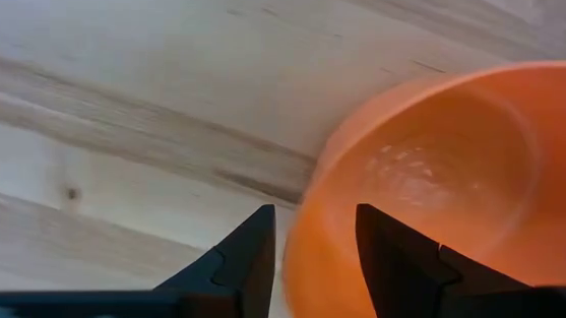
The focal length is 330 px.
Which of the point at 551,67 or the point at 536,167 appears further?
the point at 536,167

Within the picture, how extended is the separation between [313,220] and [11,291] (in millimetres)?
151

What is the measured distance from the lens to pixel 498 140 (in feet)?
0.412

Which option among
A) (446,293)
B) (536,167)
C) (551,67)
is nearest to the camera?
(446,293)

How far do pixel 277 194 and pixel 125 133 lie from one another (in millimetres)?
63

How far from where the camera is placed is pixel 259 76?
0.383ft

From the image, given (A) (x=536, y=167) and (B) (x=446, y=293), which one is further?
(A) (x=536, y=167)

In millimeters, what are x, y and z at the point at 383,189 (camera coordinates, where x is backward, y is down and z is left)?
(-136, 13, -42)

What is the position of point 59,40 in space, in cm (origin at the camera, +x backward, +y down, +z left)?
(-11.3, -4.0, 7.5)

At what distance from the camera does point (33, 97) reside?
0.122 meters

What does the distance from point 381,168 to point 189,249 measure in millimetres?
91

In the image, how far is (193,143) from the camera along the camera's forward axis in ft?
0.419

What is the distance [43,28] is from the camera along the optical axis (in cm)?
11.2

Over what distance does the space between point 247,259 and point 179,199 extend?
0.078 m

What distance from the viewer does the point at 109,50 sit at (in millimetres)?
114

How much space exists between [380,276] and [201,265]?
0.047m

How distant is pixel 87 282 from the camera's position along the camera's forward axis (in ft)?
0.519

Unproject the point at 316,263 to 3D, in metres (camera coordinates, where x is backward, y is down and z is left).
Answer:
(-0.131, 0.042, -0.013)

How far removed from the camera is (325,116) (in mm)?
122

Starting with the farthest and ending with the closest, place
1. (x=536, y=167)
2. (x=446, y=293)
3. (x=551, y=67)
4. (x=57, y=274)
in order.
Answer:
(x=57, y=274) → (x=536, y=167) → (x=551, y=67) → (x=446, y=293)

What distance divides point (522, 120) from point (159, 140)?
0.136 meters

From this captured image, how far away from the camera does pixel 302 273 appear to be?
4.81 inches
